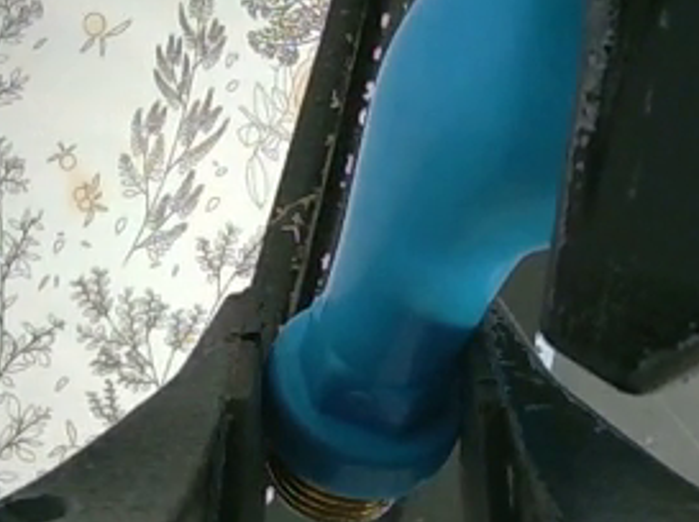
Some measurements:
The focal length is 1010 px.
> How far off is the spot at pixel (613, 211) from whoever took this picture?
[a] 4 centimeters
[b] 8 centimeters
b
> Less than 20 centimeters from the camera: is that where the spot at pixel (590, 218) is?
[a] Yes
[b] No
a
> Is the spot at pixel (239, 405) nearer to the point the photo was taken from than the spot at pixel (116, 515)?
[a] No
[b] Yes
a
